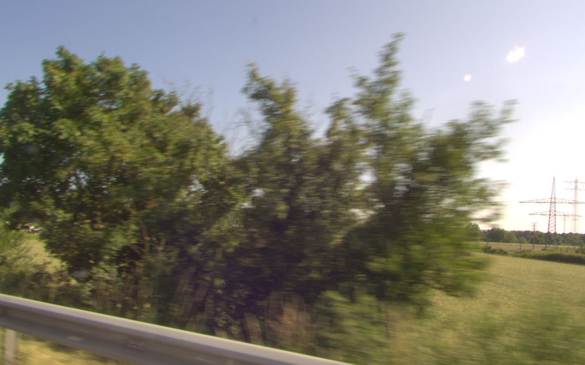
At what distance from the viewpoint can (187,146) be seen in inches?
351

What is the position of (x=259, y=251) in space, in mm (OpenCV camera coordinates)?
(-594, 1204, 7552)

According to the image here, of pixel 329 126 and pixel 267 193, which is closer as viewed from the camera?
pixel 267 193

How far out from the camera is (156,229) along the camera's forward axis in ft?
26.8

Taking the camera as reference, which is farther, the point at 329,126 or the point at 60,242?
the point at 60,242

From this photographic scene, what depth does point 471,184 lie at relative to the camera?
7.21 meters

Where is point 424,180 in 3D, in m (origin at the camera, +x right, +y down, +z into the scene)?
(1.74, -0.02, 5.55)

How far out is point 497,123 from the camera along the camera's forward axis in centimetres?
617

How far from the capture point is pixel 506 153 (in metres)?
6.64

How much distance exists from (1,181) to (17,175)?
5.01 ft

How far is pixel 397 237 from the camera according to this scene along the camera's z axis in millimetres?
6382

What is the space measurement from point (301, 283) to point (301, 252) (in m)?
0.56

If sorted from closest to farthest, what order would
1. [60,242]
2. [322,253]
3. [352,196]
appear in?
1. [322,253]
2. [352,196]
3. [60,242]

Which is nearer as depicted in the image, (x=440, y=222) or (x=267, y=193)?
(x=440, y=222)

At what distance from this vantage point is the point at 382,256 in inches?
247

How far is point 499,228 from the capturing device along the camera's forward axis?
259 inches

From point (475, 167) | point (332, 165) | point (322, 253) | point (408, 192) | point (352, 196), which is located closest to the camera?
point (475, 167)

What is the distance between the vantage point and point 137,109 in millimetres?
10288

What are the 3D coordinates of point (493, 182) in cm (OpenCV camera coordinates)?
(309, 1, 649)

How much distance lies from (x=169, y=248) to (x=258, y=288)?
2731mm

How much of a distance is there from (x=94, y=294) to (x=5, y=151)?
12.9 ft

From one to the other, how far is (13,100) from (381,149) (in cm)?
761

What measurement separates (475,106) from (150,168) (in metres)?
5.72
